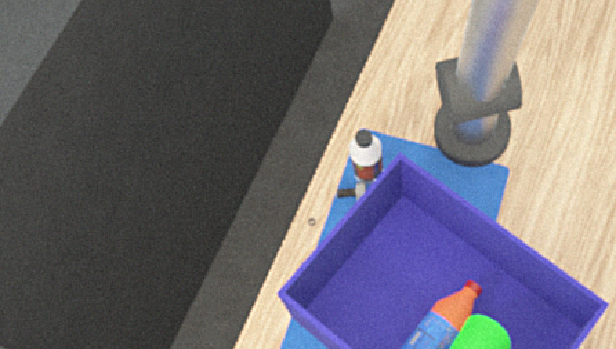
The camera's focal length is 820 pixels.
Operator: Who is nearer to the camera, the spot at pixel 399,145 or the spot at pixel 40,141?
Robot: The spot at pixel 40,141.
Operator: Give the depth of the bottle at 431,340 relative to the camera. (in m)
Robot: Approximately 1.30 metres.
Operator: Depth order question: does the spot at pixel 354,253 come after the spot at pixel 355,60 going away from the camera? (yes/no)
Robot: No.
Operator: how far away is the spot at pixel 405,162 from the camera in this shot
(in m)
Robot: Approximately 1.32 metres.
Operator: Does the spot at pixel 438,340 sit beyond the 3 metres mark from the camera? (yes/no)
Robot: No.
